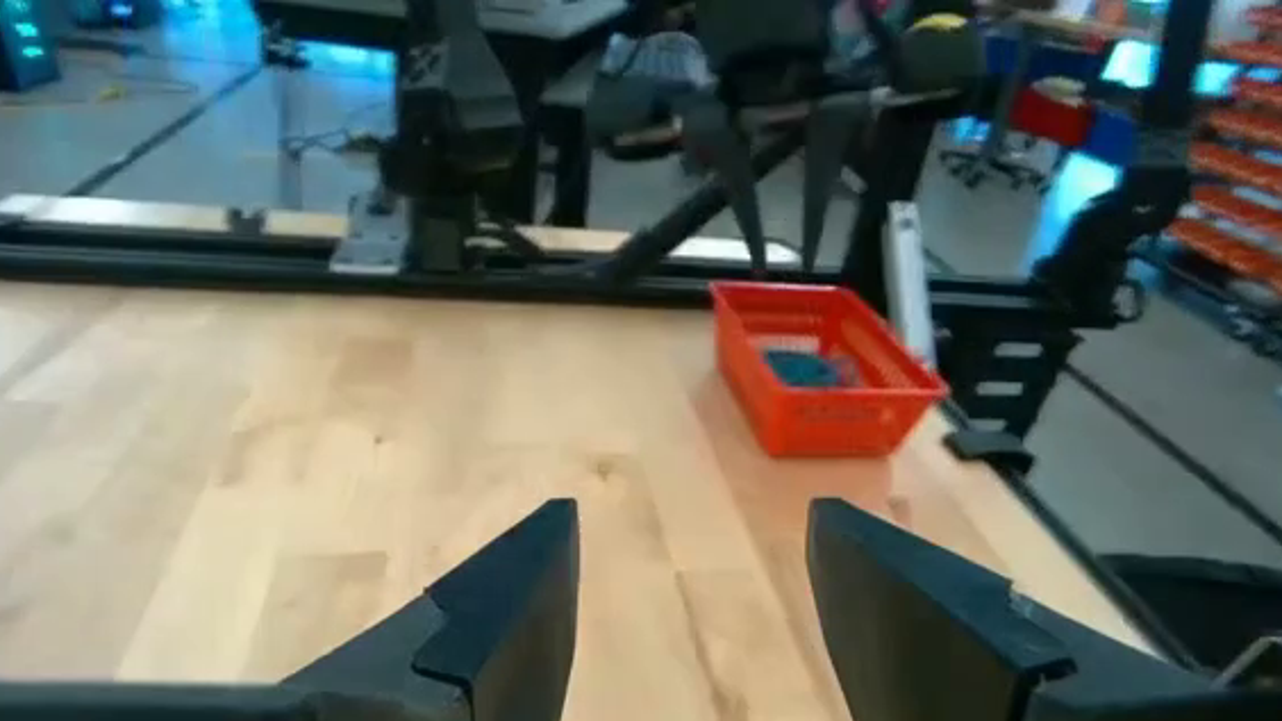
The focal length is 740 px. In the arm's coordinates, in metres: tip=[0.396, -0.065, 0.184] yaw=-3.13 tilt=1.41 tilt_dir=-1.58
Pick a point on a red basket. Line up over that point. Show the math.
Red basket: pixel (853, 419)
Where the gripper would land: below the image
Error right in the image ≈ 0.138 m
Error up in the image ≈ 0.297 m
Image right, in the arm's axes = (cos(yaw), sin(yaw)) = (cos(-3.13), sin(-3.13)) = (-1.000, -0.012)
Image up, in the arm's axes = (-sin(yaw), cos(yaw)) = (0.012, -1.000)
Move = error right × image right + error up × image up = 0.138 × (-1.000, -0.012) + 0.297 × (0.012, -1.000) = (-0.134, -0.299) m
New position = tip + move = (0.396, -0.065) + (-0.134, -0.299) = (0.262, -0.364) m
Distance to move = √((-0.134)² + (-0.299)²) = 0.328 m
Lined up before moving (within 0.02 m)? 0.328 ≥ 0.02, so no
